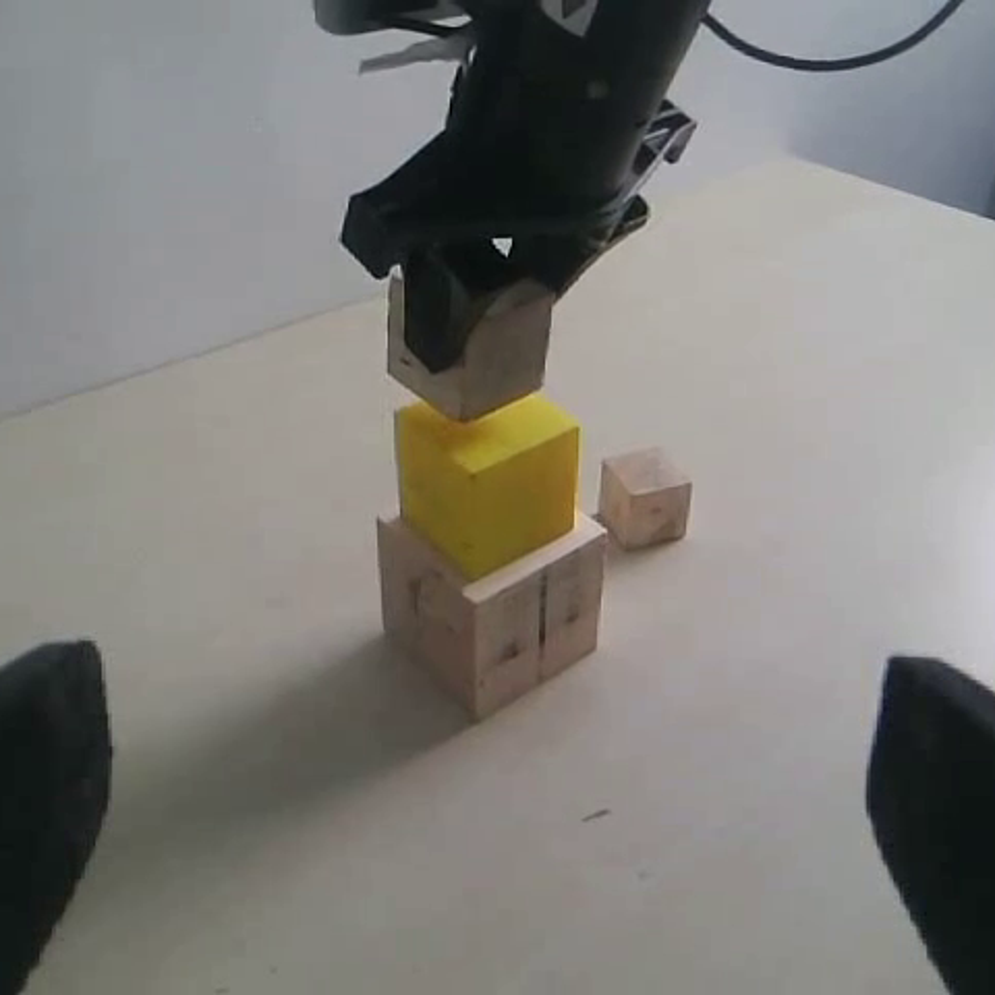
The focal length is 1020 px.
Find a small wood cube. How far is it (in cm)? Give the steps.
Pixel: (645, 492)
Opposite edges: (645, 450), (645, 546)
Apparent size = 546 - 450 = 96 px
Physical size ≈ 5.5 cm
Distance = focal length × physical size / apparent size = 1020 × 5.5 / 96 = 58.4 cm
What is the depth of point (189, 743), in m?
0.47
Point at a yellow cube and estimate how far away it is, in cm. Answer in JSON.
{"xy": [488, 486], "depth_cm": 42.6}
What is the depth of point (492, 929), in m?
0.40
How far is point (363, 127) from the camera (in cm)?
77.2
